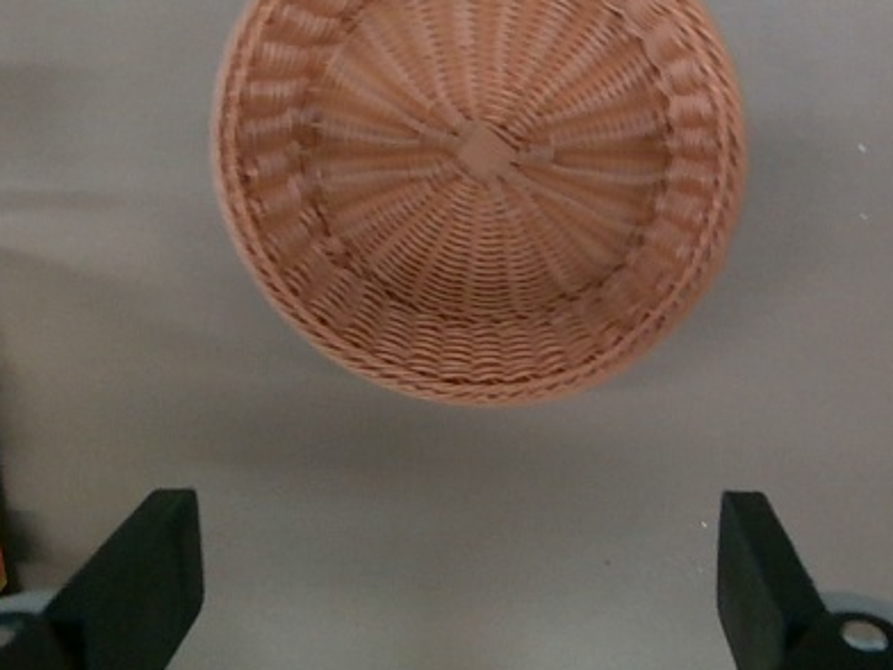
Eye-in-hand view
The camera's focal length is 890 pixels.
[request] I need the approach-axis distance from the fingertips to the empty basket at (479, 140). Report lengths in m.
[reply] 0.376 m.
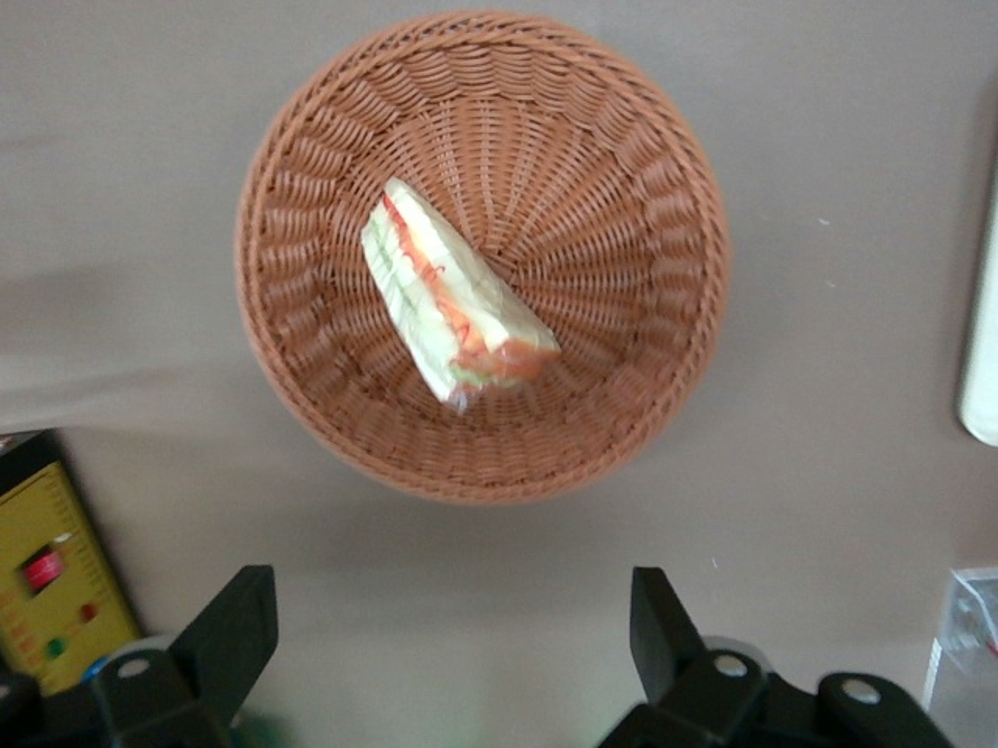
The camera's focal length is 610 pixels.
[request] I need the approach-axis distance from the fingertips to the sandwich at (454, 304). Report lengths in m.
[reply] 0.162 m.
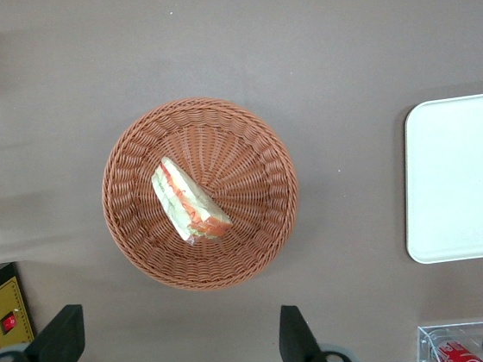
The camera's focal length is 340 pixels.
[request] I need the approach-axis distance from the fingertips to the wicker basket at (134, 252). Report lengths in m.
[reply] 0.352 m.
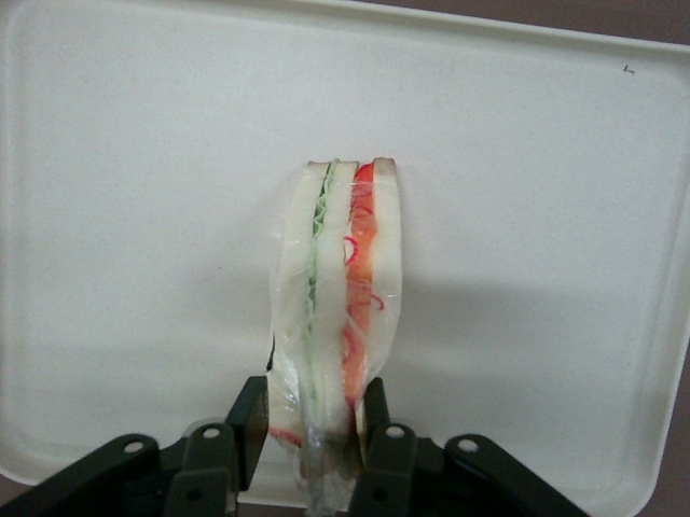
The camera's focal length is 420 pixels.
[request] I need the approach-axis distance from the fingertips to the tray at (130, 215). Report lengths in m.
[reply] 0.071 m.
